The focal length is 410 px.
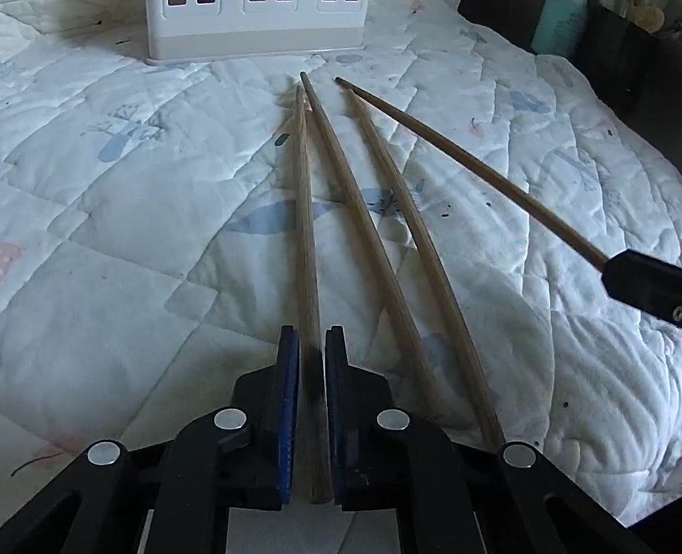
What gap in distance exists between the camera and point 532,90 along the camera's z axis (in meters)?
0.33

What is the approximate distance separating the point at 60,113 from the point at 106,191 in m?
0.10

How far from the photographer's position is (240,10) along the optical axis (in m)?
0.25

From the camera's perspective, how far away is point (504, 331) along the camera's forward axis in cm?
15.6

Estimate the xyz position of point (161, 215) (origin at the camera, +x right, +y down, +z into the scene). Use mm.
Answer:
(-78, -26, 166)

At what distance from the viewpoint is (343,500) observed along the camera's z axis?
7.0cm

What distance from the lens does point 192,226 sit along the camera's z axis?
166 mm

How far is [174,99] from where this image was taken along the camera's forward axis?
0.23m

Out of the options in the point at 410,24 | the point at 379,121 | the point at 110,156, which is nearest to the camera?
the point at 110,156

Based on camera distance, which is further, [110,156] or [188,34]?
[188,34]

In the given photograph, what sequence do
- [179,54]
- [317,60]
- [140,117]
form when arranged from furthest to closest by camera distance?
[317,60] → [179,54] → [140,117]

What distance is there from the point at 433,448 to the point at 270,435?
0.03m

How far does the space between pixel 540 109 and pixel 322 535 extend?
1.128 ft

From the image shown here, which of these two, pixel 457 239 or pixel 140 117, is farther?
pixel 140 117

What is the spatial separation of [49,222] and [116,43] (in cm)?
23.3

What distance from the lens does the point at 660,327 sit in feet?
0.56

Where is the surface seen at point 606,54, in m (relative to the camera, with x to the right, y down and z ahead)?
(0.357, -0.277, 0.396)

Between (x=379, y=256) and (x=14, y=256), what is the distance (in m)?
0.16

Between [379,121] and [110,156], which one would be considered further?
[379,121]

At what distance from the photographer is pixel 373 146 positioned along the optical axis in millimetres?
220

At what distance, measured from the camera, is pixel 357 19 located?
0.30 metres

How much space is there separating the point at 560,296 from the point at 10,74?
1.407 feet

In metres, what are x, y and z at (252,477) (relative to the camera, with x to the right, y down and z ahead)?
(-0.016, 0.039, 0.071)
